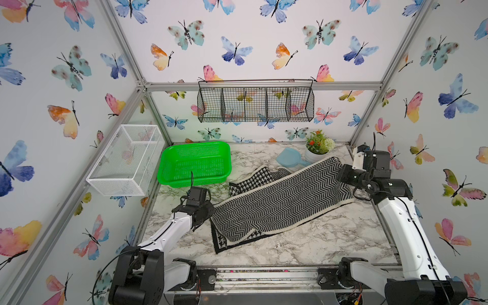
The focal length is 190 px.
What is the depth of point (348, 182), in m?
0.673
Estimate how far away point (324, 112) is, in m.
1.106
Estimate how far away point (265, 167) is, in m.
1.039
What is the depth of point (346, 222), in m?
0.909
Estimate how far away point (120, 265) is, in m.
0.416
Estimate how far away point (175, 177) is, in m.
1.066
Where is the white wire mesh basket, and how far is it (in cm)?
(130, 156), 77.9 cm
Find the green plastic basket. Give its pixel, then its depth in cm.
(183, 165), 112.3 cm
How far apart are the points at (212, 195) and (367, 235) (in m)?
0.757
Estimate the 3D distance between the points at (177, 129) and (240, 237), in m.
0.751
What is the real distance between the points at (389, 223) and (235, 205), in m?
0.607
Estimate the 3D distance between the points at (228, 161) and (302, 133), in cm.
52.3
